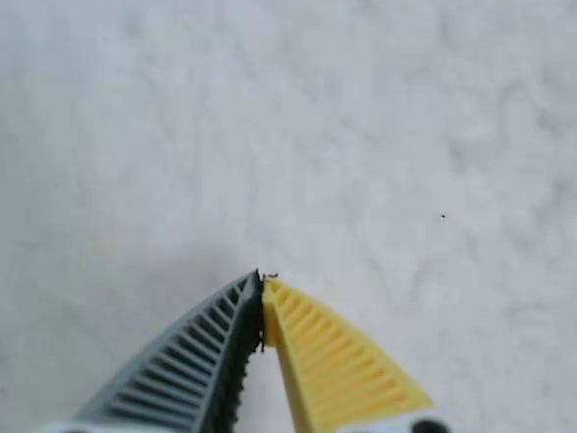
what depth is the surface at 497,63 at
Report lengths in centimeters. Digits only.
15.2
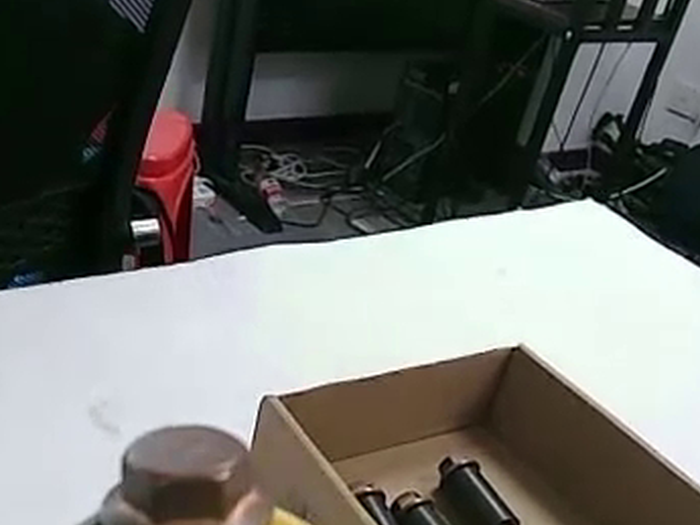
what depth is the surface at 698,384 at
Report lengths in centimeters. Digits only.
56.0
